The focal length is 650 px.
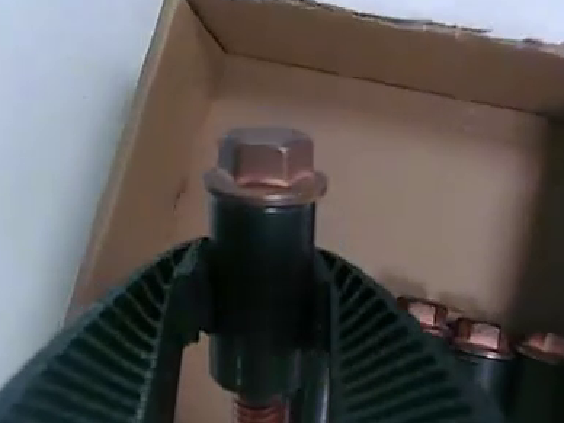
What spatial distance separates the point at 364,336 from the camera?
0.107 m

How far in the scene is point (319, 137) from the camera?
0.234 metres

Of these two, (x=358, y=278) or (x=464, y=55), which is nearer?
(x=358, y=278)

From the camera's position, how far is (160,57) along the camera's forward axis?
0.198 m

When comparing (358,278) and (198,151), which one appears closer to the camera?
(358,278)

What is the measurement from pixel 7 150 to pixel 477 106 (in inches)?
6.86

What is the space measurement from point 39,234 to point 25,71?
65mm

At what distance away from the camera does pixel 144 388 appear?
9.5 cm

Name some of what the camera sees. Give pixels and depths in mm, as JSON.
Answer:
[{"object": "open cardboard box", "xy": [429, 61], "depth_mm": 201}, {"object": "copper bolt", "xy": [265, 202], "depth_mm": 116}]

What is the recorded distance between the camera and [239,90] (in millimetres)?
241

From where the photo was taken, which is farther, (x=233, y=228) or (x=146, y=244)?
(x=146, y=244)

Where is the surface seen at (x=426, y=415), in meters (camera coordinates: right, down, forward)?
(0.019, 0.027, 0.088)

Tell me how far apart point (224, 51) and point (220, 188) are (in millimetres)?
135

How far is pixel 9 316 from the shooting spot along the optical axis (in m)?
0.238

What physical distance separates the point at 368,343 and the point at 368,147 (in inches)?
5.37

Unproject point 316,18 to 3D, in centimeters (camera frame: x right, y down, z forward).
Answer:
(1.0, -5.7, 19.2)

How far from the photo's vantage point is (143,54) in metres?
0.247

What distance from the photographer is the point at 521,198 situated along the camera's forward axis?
0.221 metres
